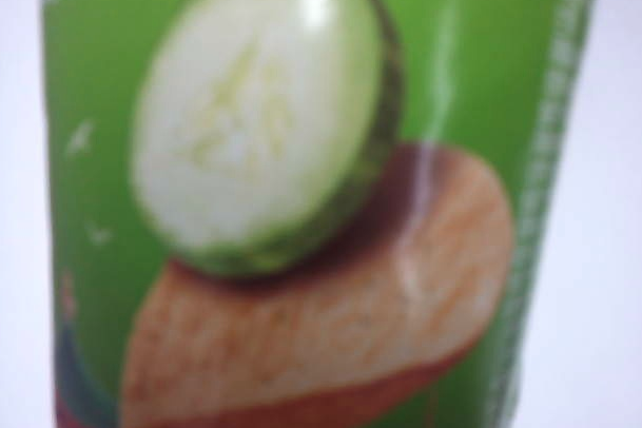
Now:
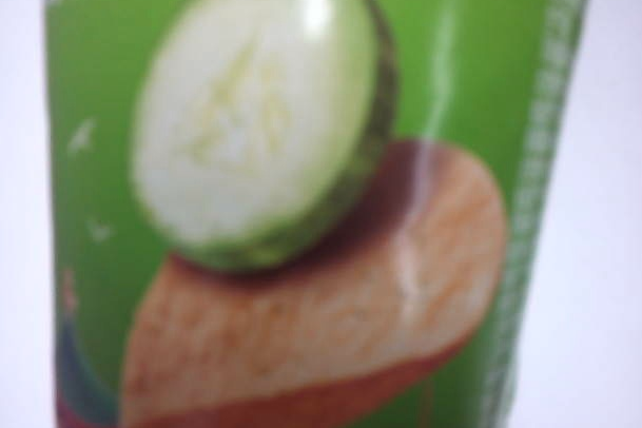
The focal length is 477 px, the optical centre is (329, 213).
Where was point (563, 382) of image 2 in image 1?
[607, 308]
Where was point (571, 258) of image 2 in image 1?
[625, 184]
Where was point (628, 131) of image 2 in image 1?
out of view
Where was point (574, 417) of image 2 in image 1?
[615, 343]
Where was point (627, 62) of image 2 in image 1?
out of view
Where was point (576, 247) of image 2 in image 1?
[630, 172]
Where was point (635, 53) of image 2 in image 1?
out of view
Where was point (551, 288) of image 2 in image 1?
[601, 213]
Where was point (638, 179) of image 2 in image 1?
out of view
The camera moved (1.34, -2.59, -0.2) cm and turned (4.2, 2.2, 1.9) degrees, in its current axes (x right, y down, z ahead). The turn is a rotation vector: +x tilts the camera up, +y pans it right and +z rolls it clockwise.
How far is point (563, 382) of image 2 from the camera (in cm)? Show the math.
Same point in image 1: (607, 308)
Lens distortion: small
Without the rotation = (607, 308) rotated by (-4.2, -2.2, -1.9) degrees = (591, 333)
Parallax in y = 333 - 382 = -49 px
Pixels from centre = 333 - 213 = 120 px
Depth = (focal length * move down - pixels from centre * move ahead) / parallax = (477 * (-2.59) - 120 * (-0.2)) / (-49) = (-1235.43 - (-24)) / (-49) = -1211.43 / (-49) = 24.7 cm
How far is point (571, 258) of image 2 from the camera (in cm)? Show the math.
Same point in image 1: (625, 184)
Lens distortion: small
Without the rotation = (625, 184) rotated by (-4.2, -2.2, -1.9) degrees = (599, 210)
Parallax in y = 210 - 258 = -48 px
Pixels from centre = 210 - 213 = -3 px
Depth = (focal length * move down - pixels from centre * move ahead) / parallax = (477 * (-2.59) - (-3) * (-0.2)) / (-48) = (-1235.43 - 0.6) / (-48) = -1236.03 / (-48) = 25.8 cm
